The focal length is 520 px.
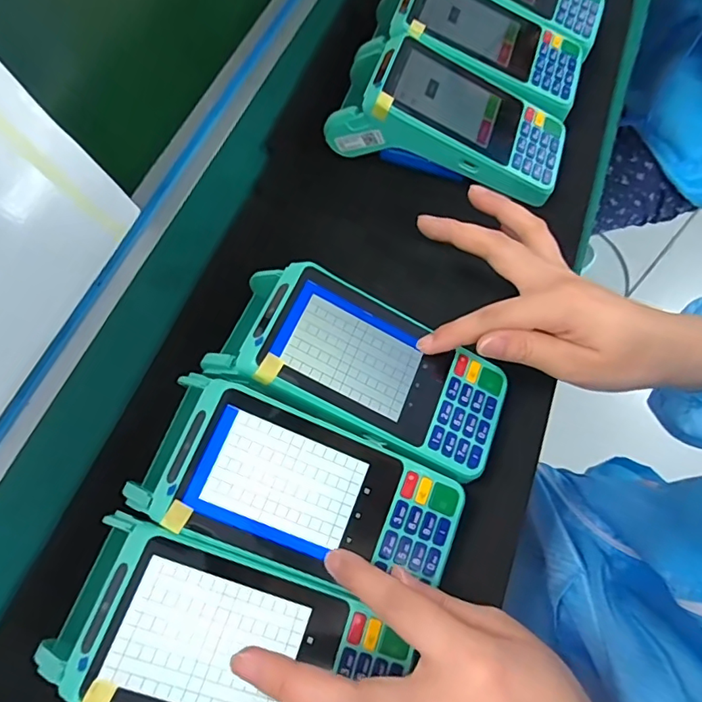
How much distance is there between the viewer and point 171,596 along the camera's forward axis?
0.761 ft

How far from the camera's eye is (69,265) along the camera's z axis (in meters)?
0.368

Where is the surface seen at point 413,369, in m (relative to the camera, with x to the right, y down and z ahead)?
(0.036, 0.011, 0.297)

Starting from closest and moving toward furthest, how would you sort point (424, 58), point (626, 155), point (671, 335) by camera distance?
point (671, 335)
point (424, 58)
point (626, 155)

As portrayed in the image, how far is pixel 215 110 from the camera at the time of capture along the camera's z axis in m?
0.462

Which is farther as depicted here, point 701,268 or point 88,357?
point 701,268

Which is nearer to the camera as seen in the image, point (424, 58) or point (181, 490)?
point (181, 490)

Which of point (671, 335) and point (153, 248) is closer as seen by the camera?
point (671, 335)

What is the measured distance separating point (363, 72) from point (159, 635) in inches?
15.57

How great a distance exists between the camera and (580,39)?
0.422 m

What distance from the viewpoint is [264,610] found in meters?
0.241

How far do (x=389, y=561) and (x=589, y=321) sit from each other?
161 millimetres

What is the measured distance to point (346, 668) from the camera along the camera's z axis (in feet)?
0.787

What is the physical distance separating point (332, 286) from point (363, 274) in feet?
0.257

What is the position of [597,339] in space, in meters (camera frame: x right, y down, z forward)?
(0.129, -0.006, 0.270)

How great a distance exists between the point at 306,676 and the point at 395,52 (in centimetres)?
37.8

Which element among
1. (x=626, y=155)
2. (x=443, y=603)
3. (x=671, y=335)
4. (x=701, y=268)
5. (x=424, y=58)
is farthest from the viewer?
(x=701, y=268)

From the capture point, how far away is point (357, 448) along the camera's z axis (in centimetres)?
27.0

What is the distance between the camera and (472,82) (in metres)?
0.385

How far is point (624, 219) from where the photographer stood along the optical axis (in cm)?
76.8

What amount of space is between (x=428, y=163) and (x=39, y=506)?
354mm

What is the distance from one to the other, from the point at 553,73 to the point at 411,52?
11.5 cm

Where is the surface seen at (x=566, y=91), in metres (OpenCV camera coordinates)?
(0.164, -0.197, 0.397)
